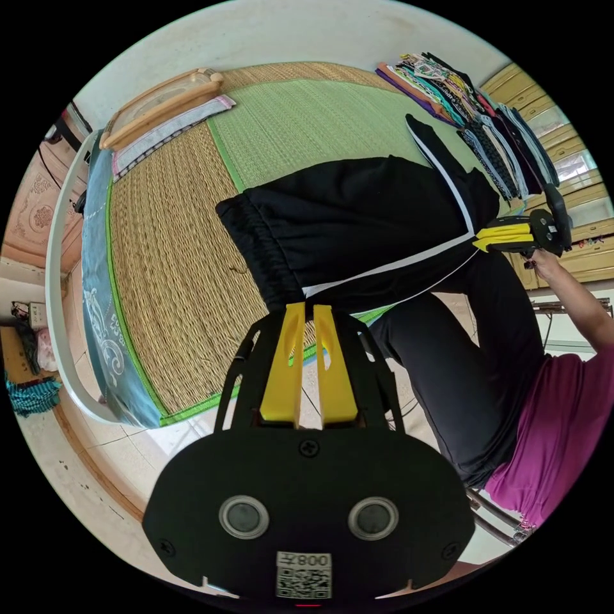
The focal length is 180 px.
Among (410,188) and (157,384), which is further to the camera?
(410,188)

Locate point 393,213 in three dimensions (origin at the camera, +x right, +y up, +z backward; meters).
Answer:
(0.154, 0.182, -0.285)

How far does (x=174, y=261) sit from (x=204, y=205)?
11.9 centimetres

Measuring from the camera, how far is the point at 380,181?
0.278 meters

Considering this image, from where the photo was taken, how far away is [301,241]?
24.4cm

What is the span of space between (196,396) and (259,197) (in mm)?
338

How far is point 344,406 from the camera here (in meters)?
0.065

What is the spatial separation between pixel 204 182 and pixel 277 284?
280mm

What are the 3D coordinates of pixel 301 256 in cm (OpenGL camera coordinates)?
(-1.3, 7.7, -24.5)

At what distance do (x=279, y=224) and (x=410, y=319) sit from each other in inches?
11.84

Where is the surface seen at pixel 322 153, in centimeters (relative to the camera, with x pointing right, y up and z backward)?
(2.6, 36.1, -31.6)

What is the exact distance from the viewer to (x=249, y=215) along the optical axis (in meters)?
0.234

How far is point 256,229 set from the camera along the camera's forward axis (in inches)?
9.28

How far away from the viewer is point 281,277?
24.3 centimetres

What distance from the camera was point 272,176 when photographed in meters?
0.292

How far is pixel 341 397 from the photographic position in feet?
0.225

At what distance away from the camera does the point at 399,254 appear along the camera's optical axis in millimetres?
277

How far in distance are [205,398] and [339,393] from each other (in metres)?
0.286

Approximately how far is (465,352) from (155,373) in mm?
591
